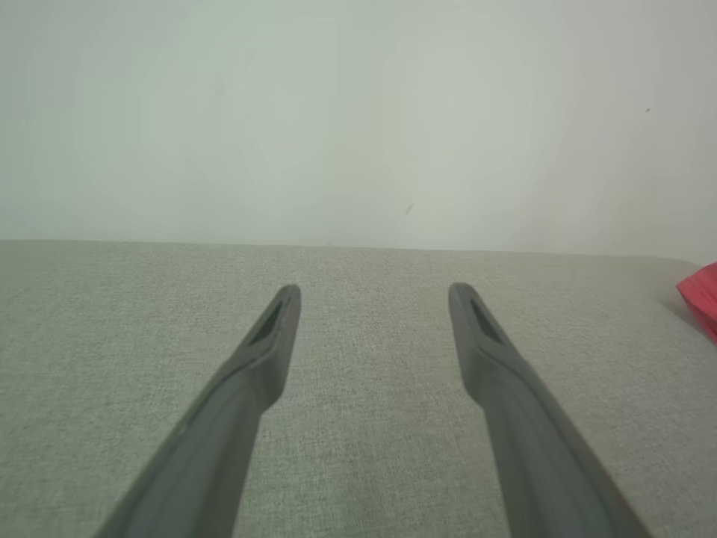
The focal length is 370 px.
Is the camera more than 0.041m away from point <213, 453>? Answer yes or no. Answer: Yes.
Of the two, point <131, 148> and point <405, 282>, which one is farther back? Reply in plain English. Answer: Point <131, 148> is the farther one.
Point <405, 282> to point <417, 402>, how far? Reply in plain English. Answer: Close to 0.140m.
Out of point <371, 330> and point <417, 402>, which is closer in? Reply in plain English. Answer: Looks like point <417, 402>.
